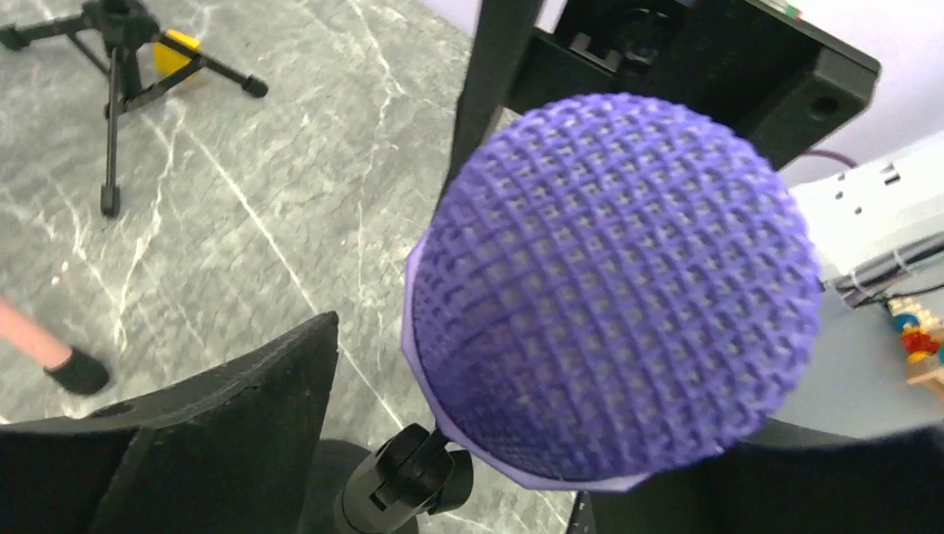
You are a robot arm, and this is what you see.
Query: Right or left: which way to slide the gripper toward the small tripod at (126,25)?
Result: Left
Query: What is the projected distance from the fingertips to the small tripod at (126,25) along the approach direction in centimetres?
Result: 23.1 centimeters
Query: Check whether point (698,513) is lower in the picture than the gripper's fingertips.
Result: Yes
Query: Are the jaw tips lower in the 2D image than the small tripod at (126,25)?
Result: Yes
